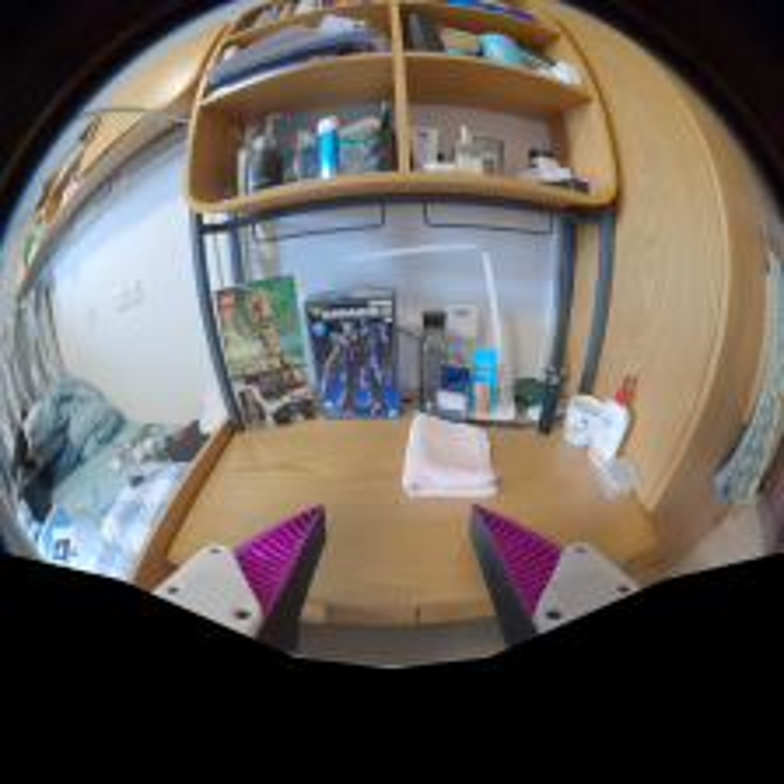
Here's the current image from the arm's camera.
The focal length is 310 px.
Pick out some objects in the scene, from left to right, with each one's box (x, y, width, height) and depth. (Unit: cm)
- robot model box: [217, 276, 98, 151]; 64.5 cm
- robot model box: [304, 287, 95, 133]; 65.1 cm
- blue spray can: [318, 116, 22, 62]; 40.3 cm
- white desk lamp: [343, 242, 171, 178]; 74.1 cm
- pink folded cloth: [402, 413, 95, 84]; 55.5 cm
- black cylindrical bottle: [420, 312, 24, 101]; 69.1 cm
- blue box: [438, 364, 31, 60]; 67.2 cm
- dark green container: [514, 378, 32, 28]; 78.8 cm
- small white cup: [564, 396, 38, 48]; 58.6 cm
- white bottle: [588, 378, 46, 88]; 49.1 cm

